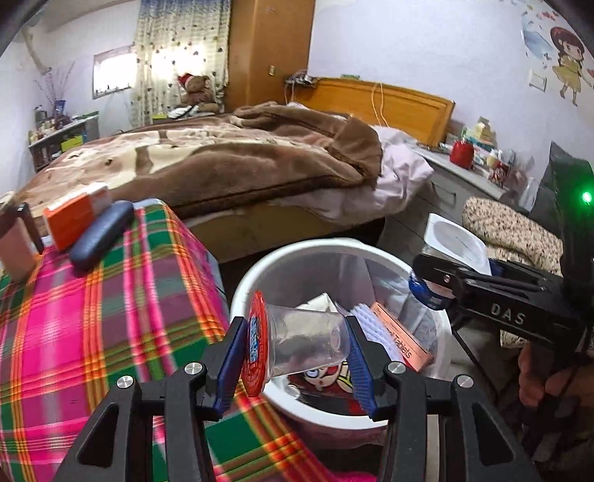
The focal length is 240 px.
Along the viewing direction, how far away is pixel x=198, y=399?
6.1 cm.
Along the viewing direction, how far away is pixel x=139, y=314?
19.8 cm.
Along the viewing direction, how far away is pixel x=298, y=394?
22.5 cm.
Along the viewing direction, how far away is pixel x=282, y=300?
30.4 cm.
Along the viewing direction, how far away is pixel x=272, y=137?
108.8 cm.
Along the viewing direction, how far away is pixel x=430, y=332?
23.8 cm.
